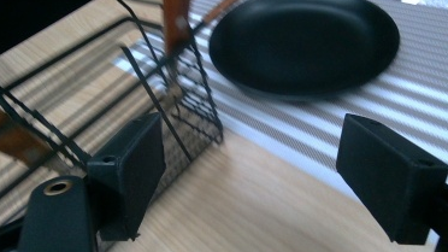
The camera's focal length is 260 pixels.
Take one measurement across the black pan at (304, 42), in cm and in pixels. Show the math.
Actual span ≈ 20.6 cm
Edge pixels: (210, 44), (398, 44)
Span in the image = 398 - 210 = 188 px
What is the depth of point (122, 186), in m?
0.068
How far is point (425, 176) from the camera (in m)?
0.066
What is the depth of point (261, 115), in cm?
27.5
